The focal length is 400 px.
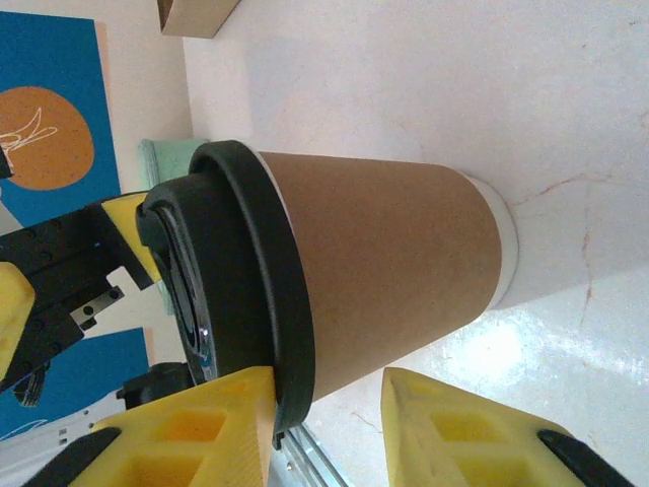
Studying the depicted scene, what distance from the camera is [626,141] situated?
10.5 cm

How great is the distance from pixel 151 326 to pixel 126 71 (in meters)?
0.462

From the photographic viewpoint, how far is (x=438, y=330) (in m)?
0.128

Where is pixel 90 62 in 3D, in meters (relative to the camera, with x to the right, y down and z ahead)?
(-0.385, -0.301, 0.655)

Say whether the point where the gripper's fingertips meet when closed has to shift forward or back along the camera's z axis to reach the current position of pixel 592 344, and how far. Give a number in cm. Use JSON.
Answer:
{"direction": "forward", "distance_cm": 2.6}

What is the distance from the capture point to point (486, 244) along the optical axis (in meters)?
0.128

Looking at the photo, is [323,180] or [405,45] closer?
[323,180]

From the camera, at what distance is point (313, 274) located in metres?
0.091

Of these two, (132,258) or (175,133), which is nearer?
(132,258)

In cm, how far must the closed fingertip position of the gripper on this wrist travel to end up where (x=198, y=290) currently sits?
3.8

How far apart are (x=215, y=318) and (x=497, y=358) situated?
0.116 m

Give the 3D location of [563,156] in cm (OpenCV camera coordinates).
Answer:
(7.3, -2.6, 12.0)

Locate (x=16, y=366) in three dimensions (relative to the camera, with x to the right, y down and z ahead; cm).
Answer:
(-14.9, 6.0, 19.2)

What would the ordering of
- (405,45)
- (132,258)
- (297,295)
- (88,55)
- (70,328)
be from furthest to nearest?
1. (88,55)
2. (132,258)
3. (70,328)
4. (405,45)
5. (297,295)

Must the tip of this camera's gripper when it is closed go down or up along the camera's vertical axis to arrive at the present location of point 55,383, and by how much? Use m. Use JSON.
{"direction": "down", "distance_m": 0.209}

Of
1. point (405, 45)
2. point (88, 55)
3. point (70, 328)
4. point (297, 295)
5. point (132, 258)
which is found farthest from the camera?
point (88, 55)

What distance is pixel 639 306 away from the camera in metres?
0.108

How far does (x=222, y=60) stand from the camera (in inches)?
17.81

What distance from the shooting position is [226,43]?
0.430 m

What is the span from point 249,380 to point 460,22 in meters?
0.145

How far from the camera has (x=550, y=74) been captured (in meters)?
0.120

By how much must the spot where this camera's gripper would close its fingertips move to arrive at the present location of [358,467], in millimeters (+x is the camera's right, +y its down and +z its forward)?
(24, 125, 187)

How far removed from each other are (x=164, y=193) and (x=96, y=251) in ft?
0.575

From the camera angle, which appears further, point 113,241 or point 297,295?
point 113,241

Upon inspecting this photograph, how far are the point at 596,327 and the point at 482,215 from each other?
0.154ft

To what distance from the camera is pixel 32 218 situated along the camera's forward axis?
0.650 metres

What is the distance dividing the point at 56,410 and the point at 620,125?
0.861m
